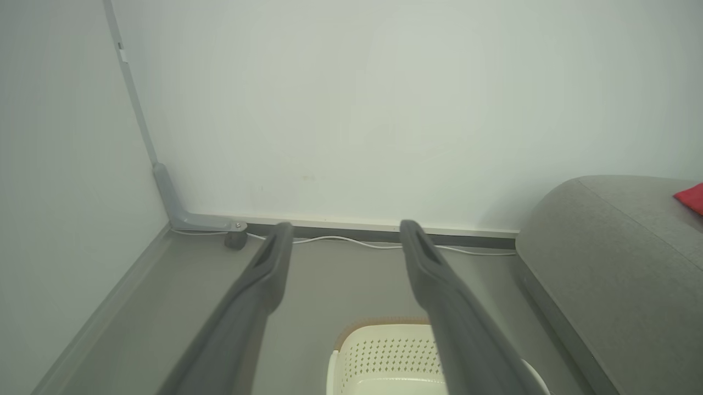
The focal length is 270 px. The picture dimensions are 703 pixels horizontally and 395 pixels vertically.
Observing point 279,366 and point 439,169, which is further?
point 439,169

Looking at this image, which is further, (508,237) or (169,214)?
(508,237)

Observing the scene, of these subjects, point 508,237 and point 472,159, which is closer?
point 472,159

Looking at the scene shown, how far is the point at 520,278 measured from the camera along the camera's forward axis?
715 millimetres

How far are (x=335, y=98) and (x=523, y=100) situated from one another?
435 millimetres

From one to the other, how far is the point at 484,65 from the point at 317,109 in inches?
14.88

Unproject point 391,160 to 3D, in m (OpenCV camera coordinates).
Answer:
(0.100, -0.127, 0.699)

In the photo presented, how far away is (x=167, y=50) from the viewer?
54.1 cm

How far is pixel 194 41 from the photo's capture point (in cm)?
53.4

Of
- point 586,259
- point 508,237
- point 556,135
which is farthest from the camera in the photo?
point 508,237

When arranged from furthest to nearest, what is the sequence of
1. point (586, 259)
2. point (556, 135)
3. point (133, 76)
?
1. point (556, 135)
2. point (133, 76)
3. point (586, 259)

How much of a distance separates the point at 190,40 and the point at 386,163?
50.9cm

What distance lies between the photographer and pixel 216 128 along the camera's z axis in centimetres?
64.1

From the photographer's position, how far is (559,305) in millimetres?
540

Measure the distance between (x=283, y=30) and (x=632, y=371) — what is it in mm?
852

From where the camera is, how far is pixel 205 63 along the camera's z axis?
558mm

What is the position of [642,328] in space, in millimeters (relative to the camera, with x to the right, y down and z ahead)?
(440, 184, 380)

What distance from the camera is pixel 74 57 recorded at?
0.417m

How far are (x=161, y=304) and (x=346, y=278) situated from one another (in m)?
0.443

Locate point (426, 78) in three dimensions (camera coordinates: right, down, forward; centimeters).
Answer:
(16.0, -28.8, 58.2)

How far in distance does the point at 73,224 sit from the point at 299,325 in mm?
466

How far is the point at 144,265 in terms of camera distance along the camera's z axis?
0.668 m

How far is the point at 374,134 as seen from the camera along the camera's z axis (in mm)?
658
